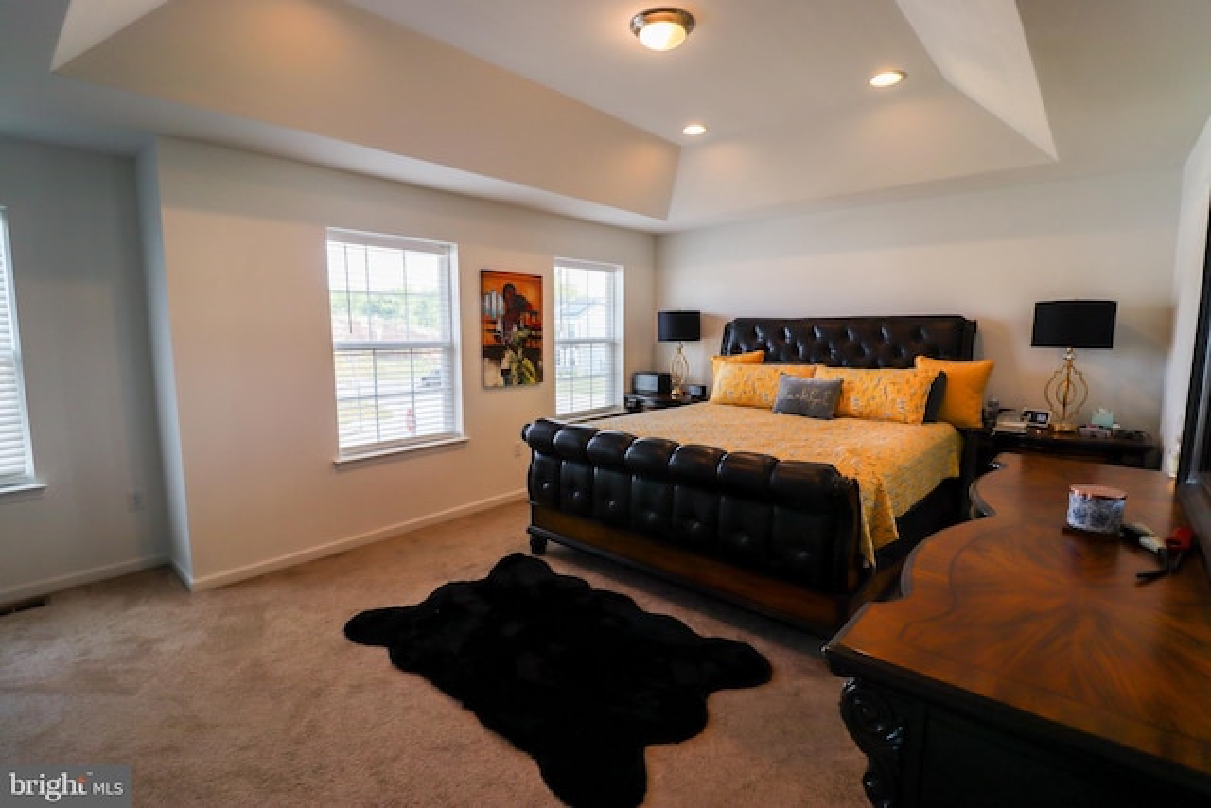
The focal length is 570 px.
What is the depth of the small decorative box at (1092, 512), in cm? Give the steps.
Edges: (1066, 508), (1125, 508)
Physical size ≈ 14.8 cm
Apparent size = 1125 − 1066 = 59 px
Distance = focal length × physical size ÷ apparent size = 570 × 14.8 ÷ 59 = 143.0 cm
